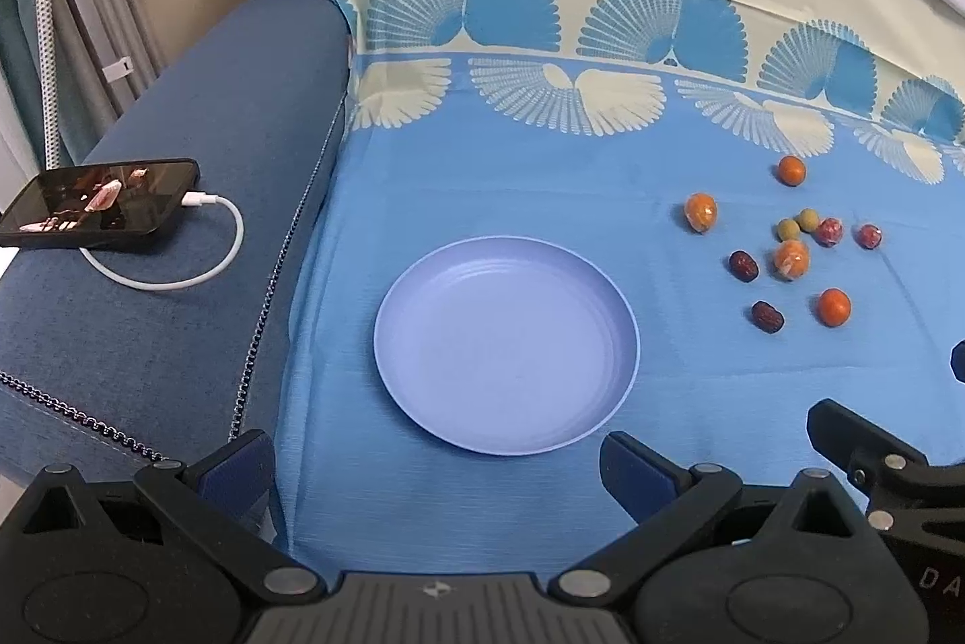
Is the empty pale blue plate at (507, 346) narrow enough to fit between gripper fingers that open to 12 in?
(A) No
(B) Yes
B
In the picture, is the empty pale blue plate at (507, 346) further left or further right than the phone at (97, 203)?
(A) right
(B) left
A
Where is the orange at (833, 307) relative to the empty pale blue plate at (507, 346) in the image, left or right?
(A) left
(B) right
B
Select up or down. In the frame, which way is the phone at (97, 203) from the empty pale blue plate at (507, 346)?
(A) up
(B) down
A
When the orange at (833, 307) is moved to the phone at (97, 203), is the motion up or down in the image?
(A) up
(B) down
A
